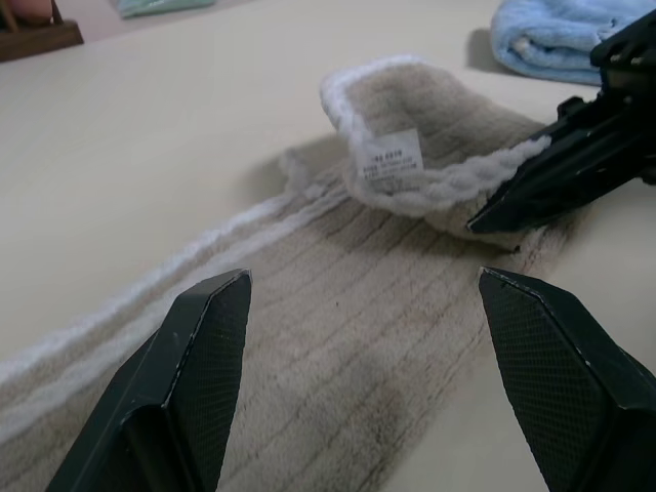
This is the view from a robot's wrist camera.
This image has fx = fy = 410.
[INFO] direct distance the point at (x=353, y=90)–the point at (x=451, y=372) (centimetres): 12
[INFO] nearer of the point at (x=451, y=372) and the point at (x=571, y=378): point at (x=571, y=378)
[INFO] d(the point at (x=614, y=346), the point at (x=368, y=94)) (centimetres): 15
